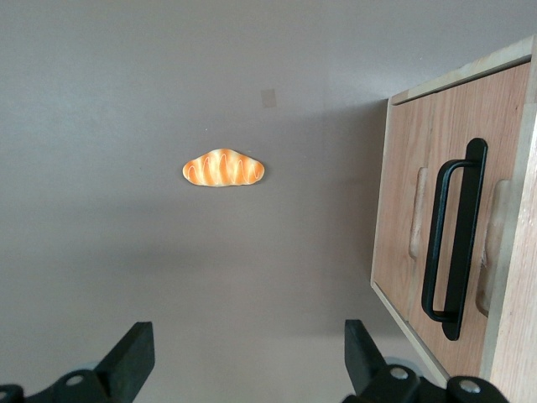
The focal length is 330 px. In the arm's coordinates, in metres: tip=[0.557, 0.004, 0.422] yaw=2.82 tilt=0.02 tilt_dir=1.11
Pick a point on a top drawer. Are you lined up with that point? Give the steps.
Top drawer: at (424, 211)
Spot straight below the gripper: (263, 191)
Error right in the picture ≈ 0.206 m
Error up in the picture ≈ -0.003 m
Picture right, in the arm's axes = (cos(yaw), sin(yaw)) = (cos(2.82), sin(2.82)) = (-0.949, 0.316)
Picture up, in the arm's axes = (-sin(yaw), cos(yaw)) = (-0.316, -0.949)
Move = error right × picture right + error up × picture up = 0.206 × (-0.949, 0.316) + (-0.003) × (-0.316, -0.949) = (-0.195, 0.068) m
New position = tip + move = (0.557, 0.004) + (-0.195, 0.068) = (0.362, 0.072) m
Distance to move = √((-0.195)² + 0.068²) = 0.207 m
Lined up (within 0.02 m)? 0.207 ≥ 0.02, so no
